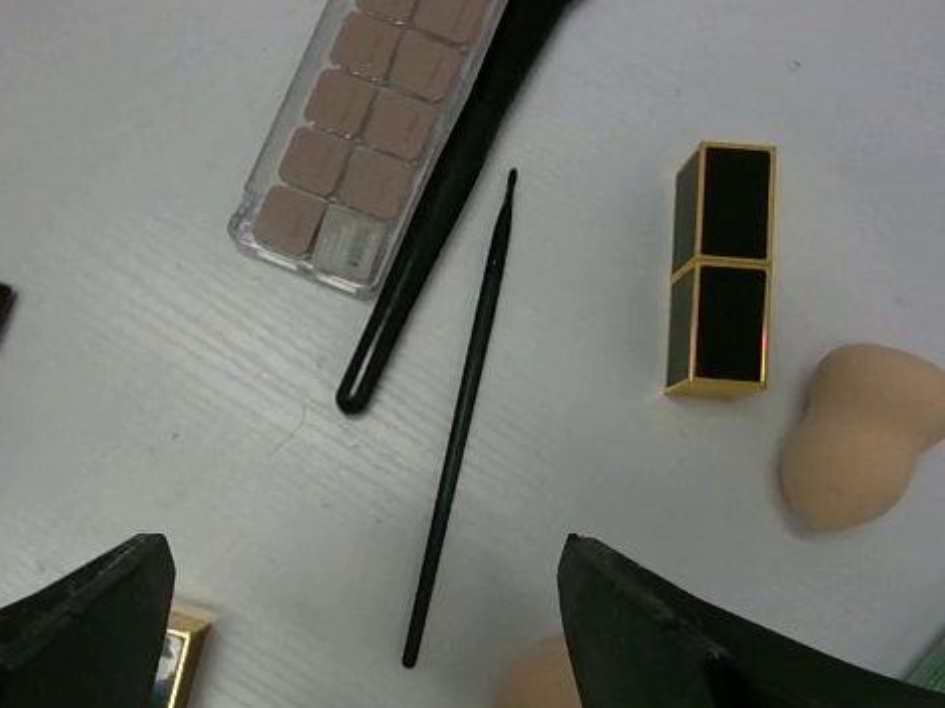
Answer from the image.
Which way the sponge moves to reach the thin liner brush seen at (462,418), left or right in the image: left.
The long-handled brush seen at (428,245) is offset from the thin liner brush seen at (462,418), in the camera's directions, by 11 mm left, 54 mm up and 1 mm back.
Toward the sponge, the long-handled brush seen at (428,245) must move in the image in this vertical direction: down.
